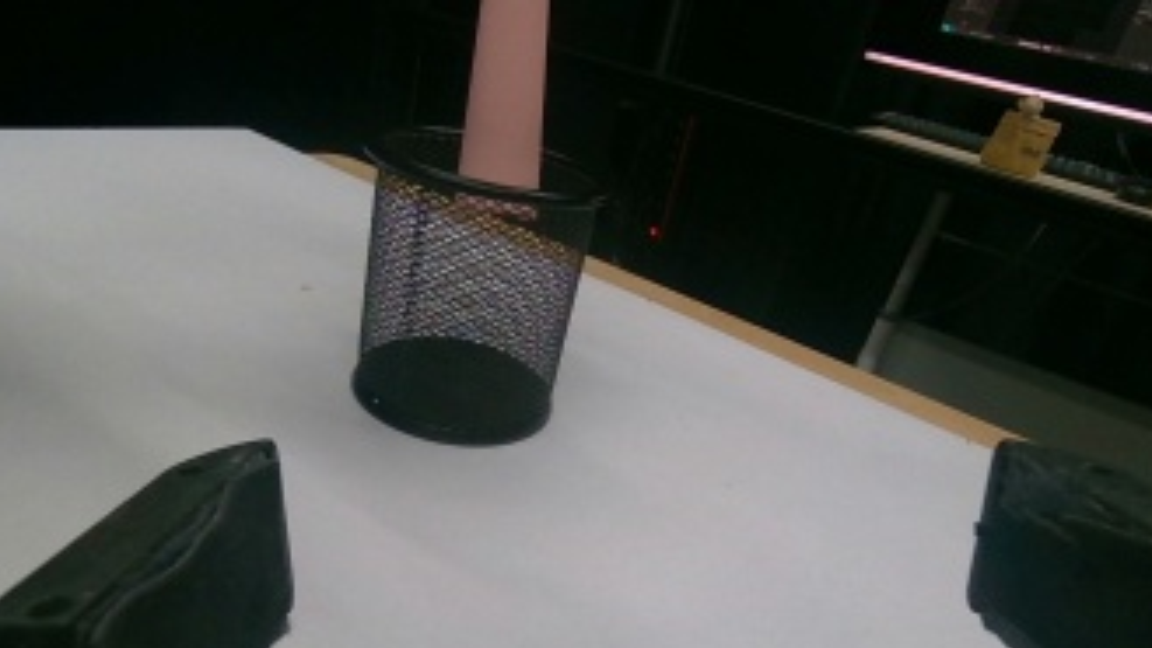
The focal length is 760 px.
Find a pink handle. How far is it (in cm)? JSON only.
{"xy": [505, 89], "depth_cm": 26.2}
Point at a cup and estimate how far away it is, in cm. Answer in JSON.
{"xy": [467, 292], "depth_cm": 26.2}
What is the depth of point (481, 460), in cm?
28.4
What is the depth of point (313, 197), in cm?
52.8
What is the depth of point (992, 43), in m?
1.377
